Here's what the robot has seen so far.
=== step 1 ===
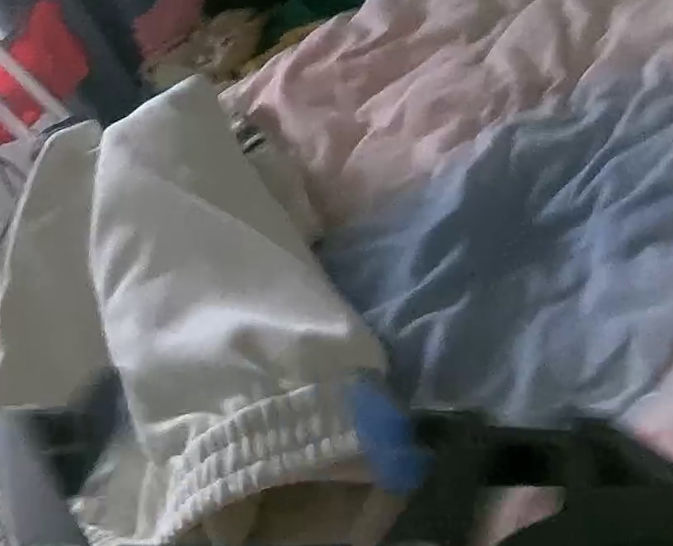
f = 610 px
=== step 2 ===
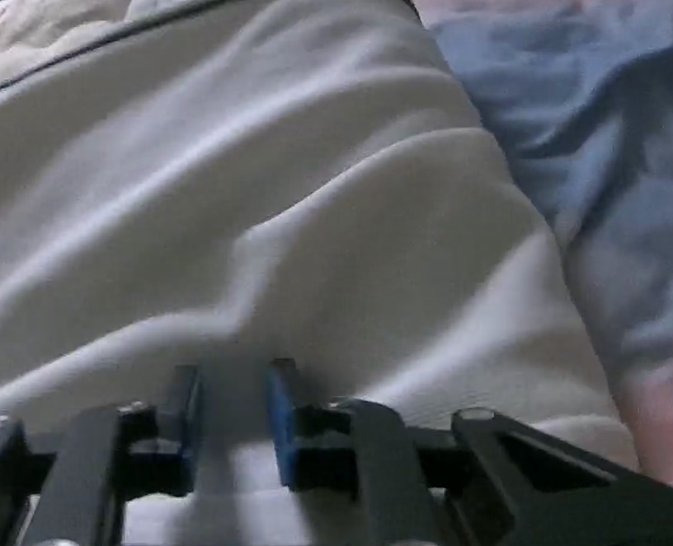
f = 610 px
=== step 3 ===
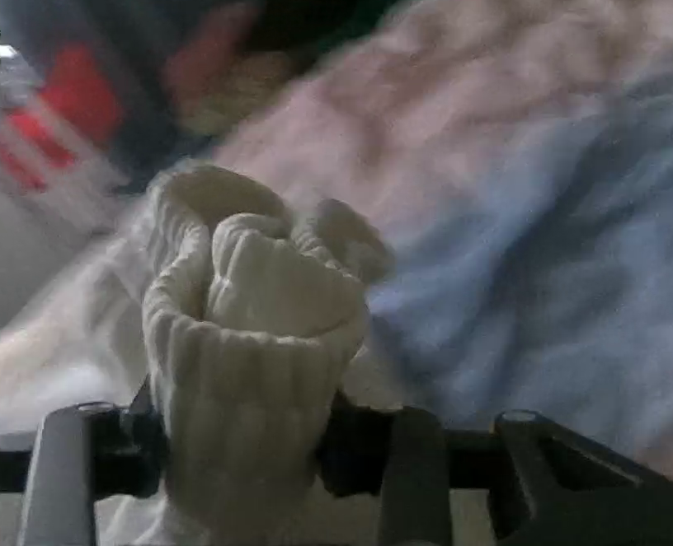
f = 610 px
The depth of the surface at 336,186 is 427 millimetres.
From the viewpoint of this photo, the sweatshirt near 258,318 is 104 millimetres away.
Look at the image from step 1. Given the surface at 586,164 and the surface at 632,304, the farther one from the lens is the surface at 586,164.
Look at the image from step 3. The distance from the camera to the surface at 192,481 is 102 millimetres.
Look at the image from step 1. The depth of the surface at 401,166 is 411 millimetres.
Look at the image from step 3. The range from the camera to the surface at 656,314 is 218 millimetres.
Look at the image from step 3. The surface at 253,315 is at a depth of 104 millimetres.
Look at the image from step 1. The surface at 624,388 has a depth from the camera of 237 millimetres.
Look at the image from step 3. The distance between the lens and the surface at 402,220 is 354 millimetres.
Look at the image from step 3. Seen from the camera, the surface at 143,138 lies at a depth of 1492 millimetres.
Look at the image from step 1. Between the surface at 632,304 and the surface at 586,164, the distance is 102 millimetres.
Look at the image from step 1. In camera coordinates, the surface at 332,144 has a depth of 471 millimetres.
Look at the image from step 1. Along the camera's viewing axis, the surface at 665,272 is 252 millimetres out.
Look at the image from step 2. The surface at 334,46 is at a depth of 185 millimetres.
